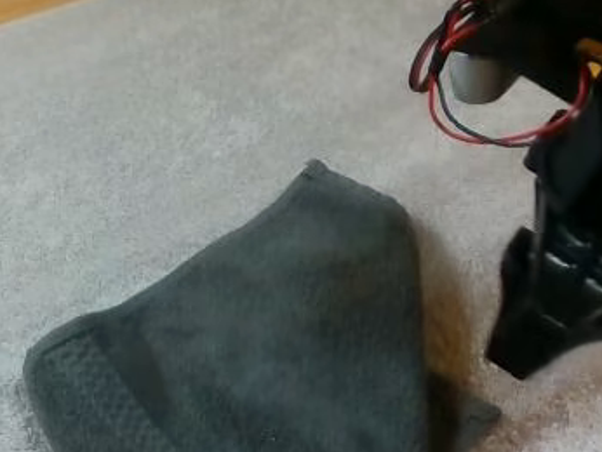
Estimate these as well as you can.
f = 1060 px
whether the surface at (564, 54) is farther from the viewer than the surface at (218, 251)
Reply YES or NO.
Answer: NO
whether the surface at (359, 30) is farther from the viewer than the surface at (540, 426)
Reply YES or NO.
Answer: YES
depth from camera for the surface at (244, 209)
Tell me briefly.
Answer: Its depth is about 58.5 centimetres.
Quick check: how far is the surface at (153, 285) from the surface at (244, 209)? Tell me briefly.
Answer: Best guess: 8.0 centimetres.
